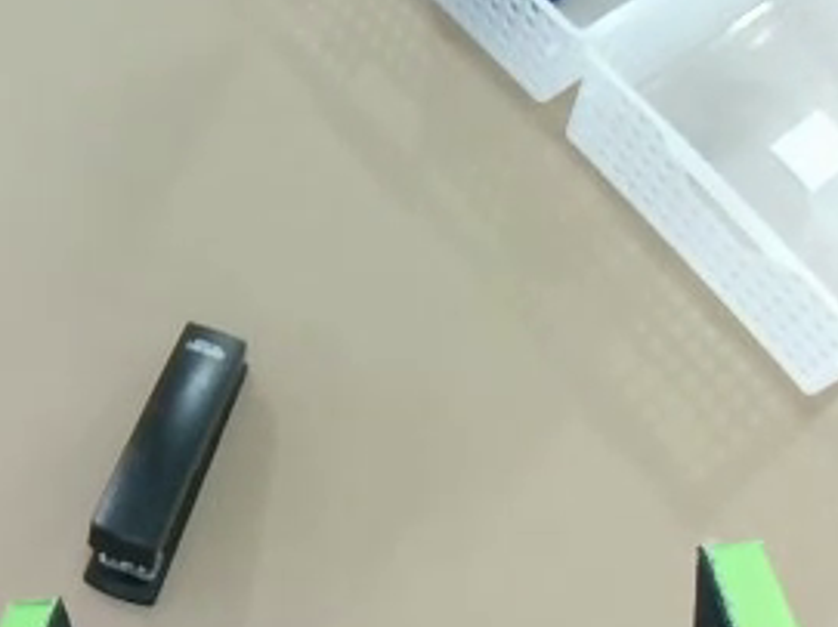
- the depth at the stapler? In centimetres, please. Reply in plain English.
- Looking through the camera, the stapler is about 44.4 cm away.
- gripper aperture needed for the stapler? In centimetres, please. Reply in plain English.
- A grasp on the stapler requires a jaw opening of about 3.4 cm.
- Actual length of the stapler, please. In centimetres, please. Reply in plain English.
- In real life, the stapler is about 12.1 cm long.
